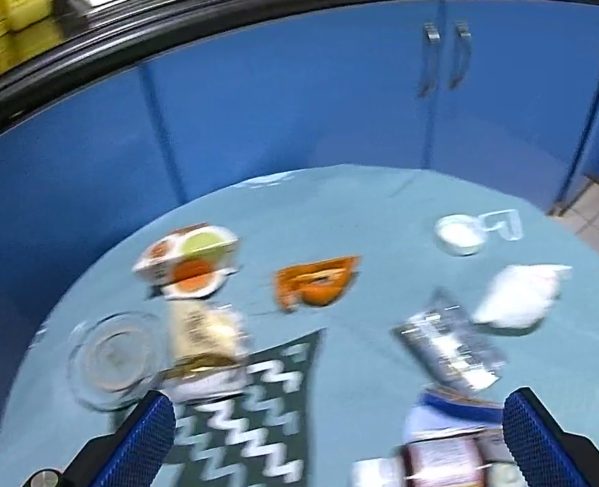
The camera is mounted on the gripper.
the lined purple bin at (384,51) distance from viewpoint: Not in the image.
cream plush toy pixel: Not in view.
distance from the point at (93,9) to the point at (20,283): 0.277 m.
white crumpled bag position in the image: (520,294)
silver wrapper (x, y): (450,351)
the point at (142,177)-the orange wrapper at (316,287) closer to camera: The orange wrapper at (316,287).
